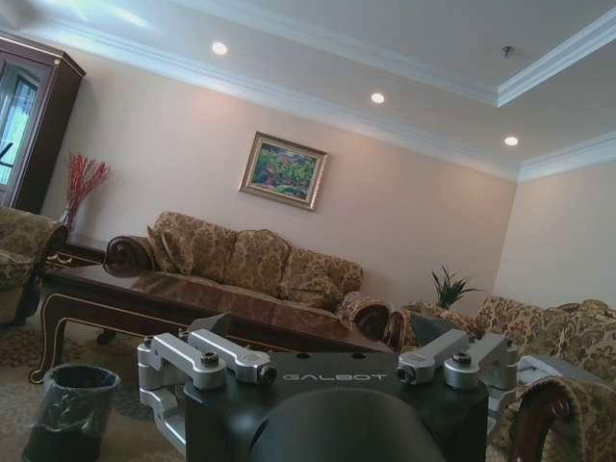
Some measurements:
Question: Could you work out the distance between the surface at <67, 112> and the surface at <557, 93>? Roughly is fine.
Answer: Around 14 feet.

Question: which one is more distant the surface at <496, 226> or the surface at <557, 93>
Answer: The surface at <496, 226> is further away.

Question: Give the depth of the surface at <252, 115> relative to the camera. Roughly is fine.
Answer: Estimated at 13 feet.

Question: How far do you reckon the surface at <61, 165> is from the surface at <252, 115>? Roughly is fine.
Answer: Looks like 6 feet.

